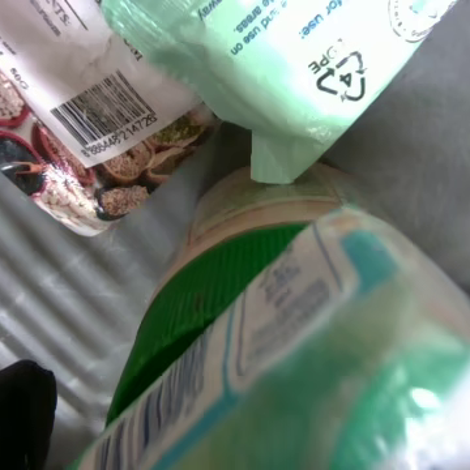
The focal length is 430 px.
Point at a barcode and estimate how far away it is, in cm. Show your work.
Position in the image: (107, 106)
Opposite edges: (88, 89), (113, 130)
Size in pixels = sqrt((113 - 88)**2 + (130 - 89)**2) = 48 px
Real size ~ 1.1 cm
Distance = focal length * real size / size in pixels = 430 * 1.1 / 48 = 9.9 cm
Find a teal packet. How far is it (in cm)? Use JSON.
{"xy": [287, 63], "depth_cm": 7.6}
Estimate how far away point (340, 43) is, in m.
0.074
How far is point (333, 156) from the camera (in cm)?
13.3
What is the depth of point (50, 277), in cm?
15.0
